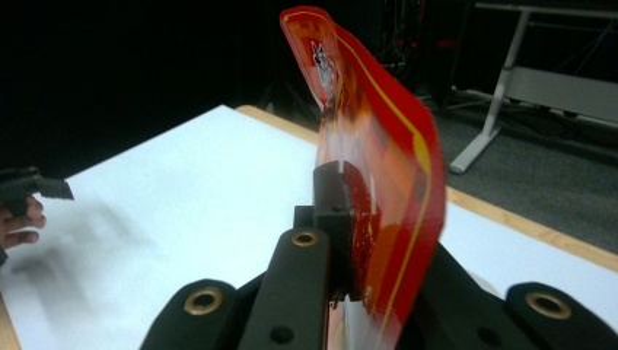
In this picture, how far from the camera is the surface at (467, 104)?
About 193 cm.
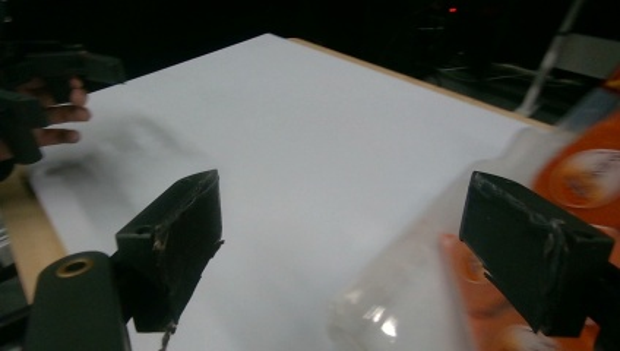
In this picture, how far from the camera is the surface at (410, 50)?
About 166 cm.
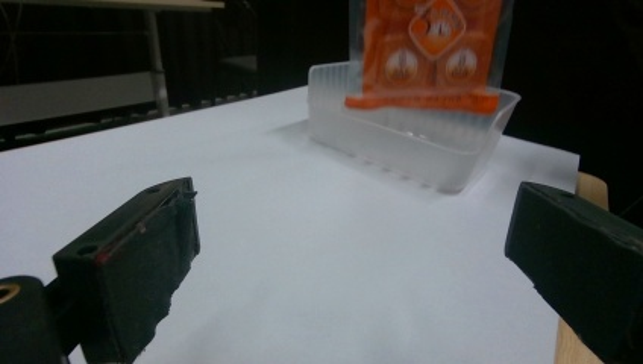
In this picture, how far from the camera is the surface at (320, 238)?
About 27 cm.
